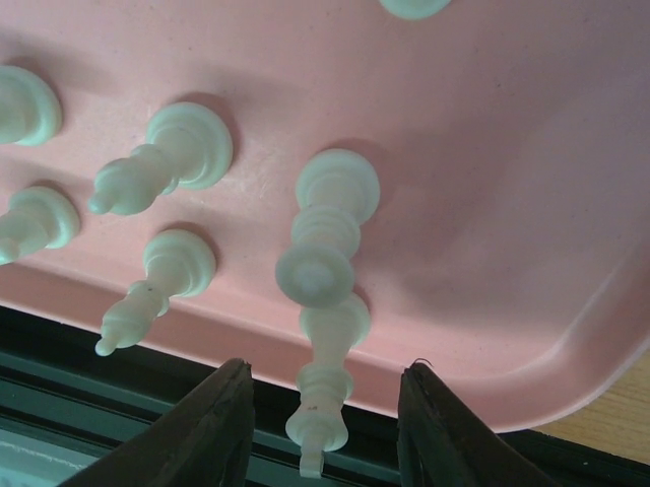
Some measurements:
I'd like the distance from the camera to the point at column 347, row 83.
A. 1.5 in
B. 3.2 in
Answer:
B
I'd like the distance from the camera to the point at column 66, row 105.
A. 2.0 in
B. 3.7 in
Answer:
B
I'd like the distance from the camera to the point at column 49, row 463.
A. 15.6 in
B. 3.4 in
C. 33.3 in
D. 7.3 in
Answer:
D
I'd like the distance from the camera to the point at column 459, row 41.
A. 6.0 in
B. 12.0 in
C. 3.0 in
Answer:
C
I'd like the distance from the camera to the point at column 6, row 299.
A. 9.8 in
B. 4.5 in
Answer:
B
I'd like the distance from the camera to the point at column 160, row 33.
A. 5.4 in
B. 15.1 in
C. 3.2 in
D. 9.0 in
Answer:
C
